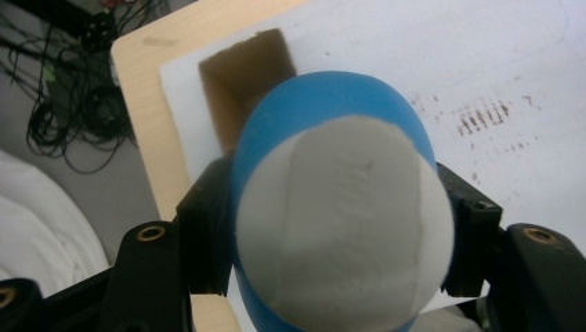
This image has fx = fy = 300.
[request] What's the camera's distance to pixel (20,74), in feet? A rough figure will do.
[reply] 5
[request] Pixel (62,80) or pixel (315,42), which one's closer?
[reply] pixel (315,42)
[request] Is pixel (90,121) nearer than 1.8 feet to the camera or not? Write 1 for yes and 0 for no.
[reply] 0
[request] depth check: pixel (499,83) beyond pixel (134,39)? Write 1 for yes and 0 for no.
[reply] 0
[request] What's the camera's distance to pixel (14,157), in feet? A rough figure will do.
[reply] 4
